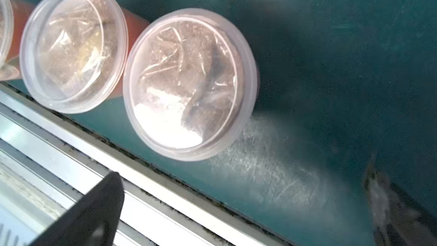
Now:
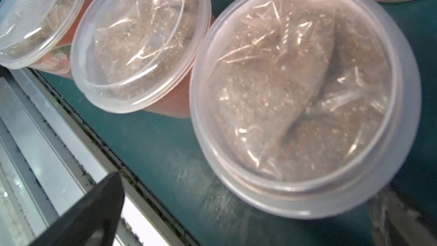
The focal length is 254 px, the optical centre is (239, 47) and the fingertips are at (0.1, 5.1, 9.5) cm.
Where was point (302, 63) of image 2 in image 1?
[191, 75]
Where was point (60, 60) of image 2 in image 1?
[9, 70]
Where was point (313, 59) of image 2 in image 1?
[197, 72]
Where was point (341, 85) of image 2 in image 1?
[216, 86]
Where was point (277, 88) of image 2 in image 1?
[177, 90]
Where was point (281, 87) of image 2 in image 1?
[179, 90]
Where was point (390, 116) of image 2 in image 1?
[239, 102]
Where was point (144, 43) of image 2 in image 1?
[81, 61]
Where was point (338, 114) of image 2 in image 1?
[213, 102]
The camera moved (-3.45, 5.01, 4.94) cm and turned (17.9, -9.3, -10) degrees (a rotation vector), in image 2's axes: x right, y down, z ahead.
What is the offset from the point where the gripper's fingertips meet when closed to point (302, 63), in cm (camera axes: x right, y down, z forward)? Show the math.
Match in image 1: (191, 75)
Lens distortion: small
Corrected for the turn = (191, 75) rotated by (-17.9, 9.3, 10) degrees = (219, 153)
Disparity in y = 153 − 63 = 90 px
Pixels from centre = 153 − 47 = 106 px
Depth = (focal length × move down − pixels from centre × move ahead) / disparity = (254 × 5.01 − 106 × 4.94) / 90 = (1272.54 − 523.64) / 90 = 748.9 / 90 = 8.3 cm
Right of the camera = (x − centre x) × depth / focal length = (302 − 239) × 8.3 / 254 = 2.1 cm
Down from the camera = (y − centre y) × depth / focal length = (63 − 47) × 8.3 / 254 = 0.5 cm
From the fingertips = (right, down, depth) − fingertips = (2.1, 0.5, 8.3) − (0.1, 5.1, 9.5) = (2.0, -4.6, -1.2) cm
Is that point where the fingertips would close? no
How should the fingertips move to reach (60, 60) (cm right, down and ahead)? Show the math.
Match in image 1: (9, 70)
Lens distortion: small
Corrected for the turn = (9, 70) rotated by (-17.9, 9.3, 10) degrees = (59, 111)
Disparity in y = 111 − 60 = 51 px
Pixels from centre = 111 − 47 = 64 px
Depth = (focal length × move down − pixels from centre × move ahead) / disparity = (254 × 5.01 − 64 × 4.94) / 51 = (1272.54 − 316.16) / 51 = 956.38 / 51 = 18.8 cm
Right of the camera = (x − centre x) × depth / focal length = (60 − 239) × 18.8 / 254 = -13.2 cm
Down from the camera = (y − centre y) × depth / focal length = (60 − 47) × 18.8 / 254 = 1.0 cm
From the fingertips = (right, down, depth) − fingertips = (-13.2, 1.0, 18.8) − (0.1, 5.1, 9.5) = (-13.3, -4.1, 9.3) cm
Is that point where the fingertips would close? no
